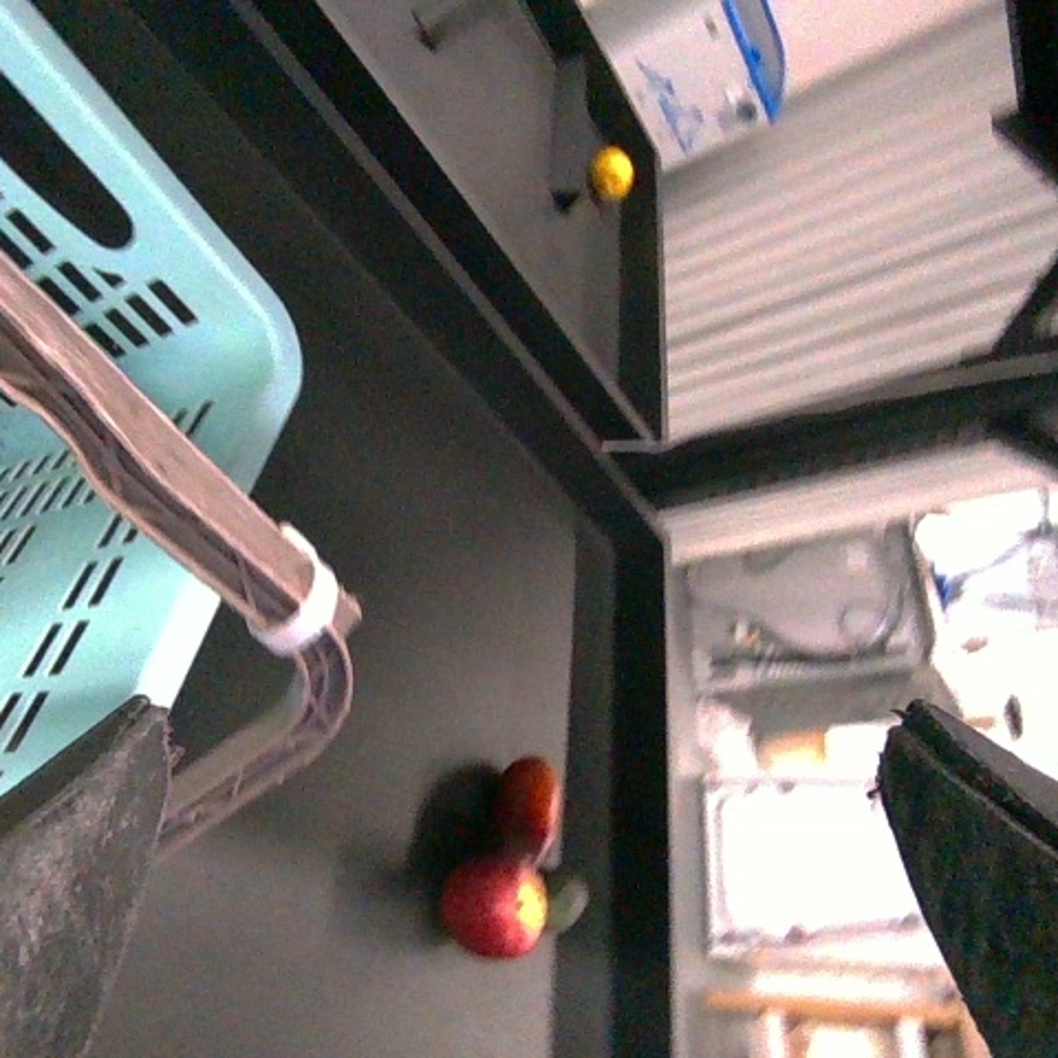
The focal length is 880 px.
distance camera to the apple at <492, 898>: 65.2 centimeters.
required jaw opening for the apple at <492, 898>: 8.0 centimeters.
